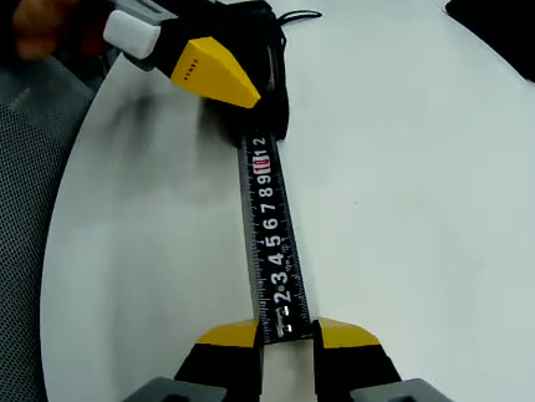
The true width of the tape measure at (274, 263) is 2.4 cm.
